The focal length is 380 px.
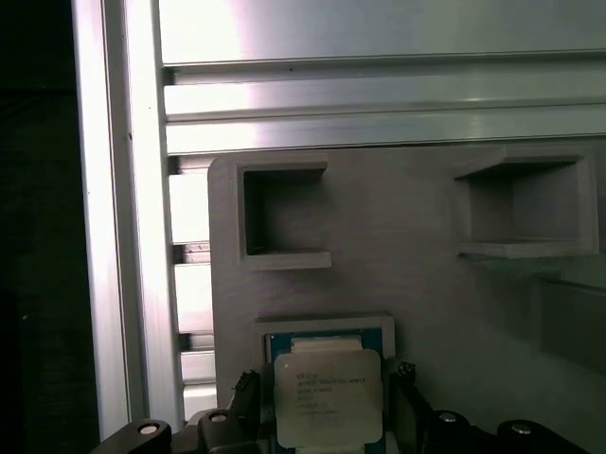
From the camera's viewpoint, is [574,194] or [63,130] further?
[63,130]

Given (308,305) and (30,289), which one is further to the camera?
(30,289)

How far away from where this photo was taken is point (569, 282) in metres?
0.161

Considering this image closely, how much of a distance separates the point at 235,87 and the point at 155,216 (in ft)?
0.223

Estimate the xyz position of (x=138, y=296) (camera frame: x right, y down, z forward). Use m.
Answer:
(-0.074, 0.029, 0.169)

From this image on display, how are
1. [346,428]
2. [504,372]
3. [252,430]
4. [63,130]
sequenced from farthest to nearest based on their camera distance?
[63,130] > [504,372] > [346,428] > [252,430]

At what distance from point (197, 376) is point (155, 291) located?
0.043 metres

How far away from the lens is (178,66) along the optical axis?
0.550 feet

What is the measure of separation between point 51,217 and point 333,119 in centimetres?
102.0

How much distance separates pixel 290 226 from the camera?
16.4 centimetres

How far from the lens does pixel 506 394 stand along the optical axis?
168mm

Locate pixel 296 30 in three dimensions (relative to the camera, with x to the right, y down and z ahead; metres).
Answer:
(-0.002, -0.091, 0.168)

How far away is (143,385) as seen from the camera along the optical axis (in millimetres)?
170

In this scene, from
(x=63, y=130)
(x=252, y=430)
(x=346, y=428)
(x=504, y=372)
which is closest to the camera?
(x=252, y=430)

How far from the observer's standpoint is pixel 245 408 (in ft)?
0.403

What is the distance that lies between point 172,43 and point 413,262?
0.145 metres

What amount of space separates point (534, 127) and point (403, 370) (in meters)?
0.127

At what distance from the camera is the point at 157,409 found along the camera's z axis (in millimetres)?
169

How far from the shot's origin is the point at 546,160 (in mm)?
130

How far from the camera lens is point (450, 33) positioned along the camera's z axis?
0.560 feet

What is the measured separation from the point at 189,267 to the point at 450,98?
142 mm

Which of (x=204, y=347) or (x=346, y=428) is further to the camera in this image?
(x=204, y=347)

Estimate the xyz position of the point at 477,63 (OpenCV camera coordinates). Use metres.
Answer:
(0.082, -0.078, 0.173)
